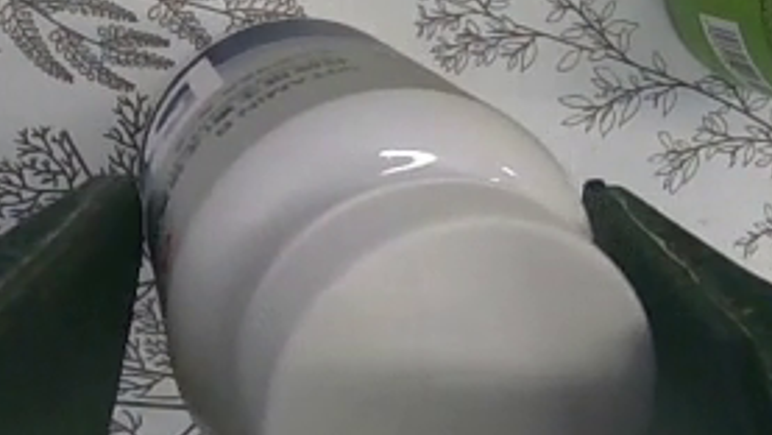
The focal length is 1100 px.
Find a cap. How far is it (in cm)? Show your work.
Pixel: (450, 366)
Endpoints: (248, 414), (654, 363)
Span in pixels = √((654 - 248)² + (414 - 363)²) = 409 px
Actual span ≈ 3.8 cm
Distance from the camera = focal length × actual span / span in pixels = 1100 × 3.8 / 409 = 10.2 cm
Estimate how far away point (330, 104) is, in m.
0.113
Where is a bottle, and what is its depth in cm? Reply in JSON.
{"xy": [405, 333], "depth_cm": 9.4}
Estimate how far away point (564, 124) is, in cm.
19.4
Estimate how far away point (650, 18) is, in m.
0.195
